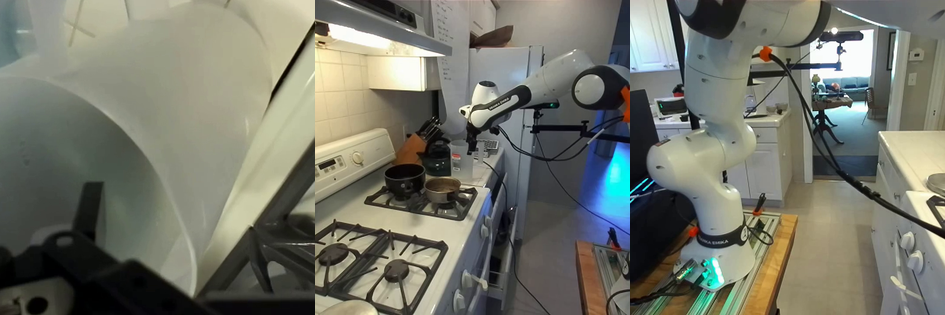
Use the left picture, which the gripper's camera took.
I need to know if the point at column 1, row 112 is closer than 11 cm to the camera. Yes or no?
no
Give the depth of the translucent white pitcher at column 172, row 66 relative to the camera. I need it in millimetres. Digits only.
203
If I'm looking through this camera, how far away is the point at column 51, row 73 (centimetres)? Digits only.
15.4
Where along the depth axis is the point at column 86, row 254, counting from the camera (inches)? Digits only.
4.3
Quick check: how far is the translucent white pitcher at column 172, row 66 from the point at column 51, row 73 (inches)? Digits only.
2.6
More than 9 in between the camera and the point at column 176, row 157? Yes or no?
no
